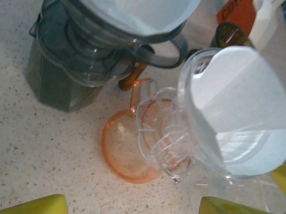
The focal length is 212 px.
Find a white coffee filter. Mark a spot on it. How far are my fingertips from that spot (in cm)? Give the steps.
Where the fingertips would meet: at (132, 207), depth ≈ 9.3 cm
White coffee filter: at (244, 102), depth ≈ 17.4 cm
Forward = object depth - fingertip depth = 17.4 - 9.3 = 8.1 cm
Right of the fingertips ≈ 9.3 cm
Down from the fingertips ≈ -5.6 cm
Total distance = √(forward² + right² + down²) = √(8.1² + 9.3² + (-5.6)²) = 13.5 cm
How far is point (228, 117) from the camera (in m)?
0.18
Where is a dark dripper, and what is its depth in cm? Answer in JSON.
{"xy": [75, 59], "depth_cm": 18.4}
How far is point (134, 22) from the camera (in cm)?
11.8
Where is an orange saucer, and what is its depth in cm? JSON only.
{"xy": [121, 148], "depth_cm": 29.4}
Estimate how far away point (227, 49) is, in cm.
15.1
